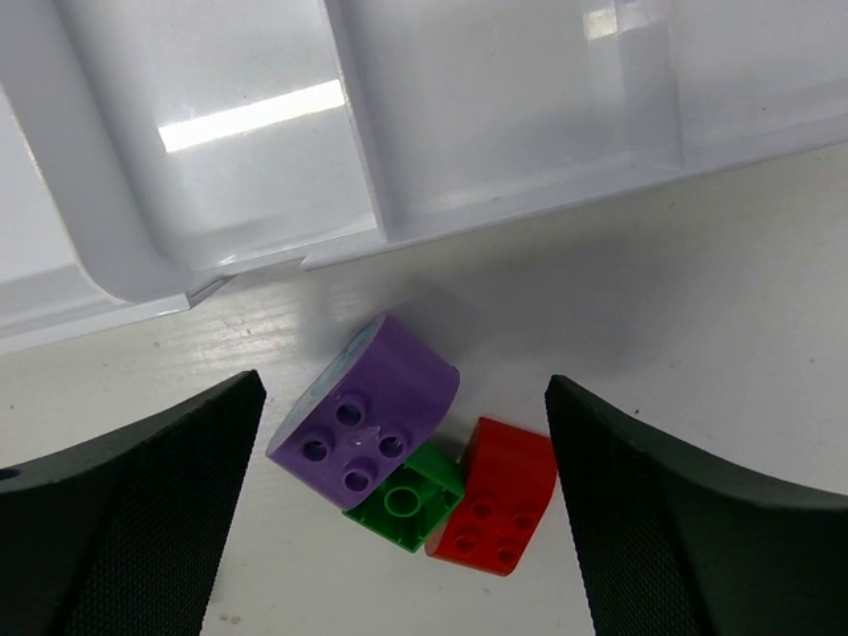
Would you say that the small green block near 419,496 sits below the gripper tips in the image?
Yes.
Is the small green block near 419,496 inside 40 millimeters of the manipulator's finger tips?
No.
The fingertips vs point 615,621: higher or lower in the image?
In the image, the fingertips appear higher than point 615,621.
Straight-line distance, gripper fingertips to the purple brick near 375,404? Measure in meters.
Around 0.010 meters to the purple brick near 375,404.
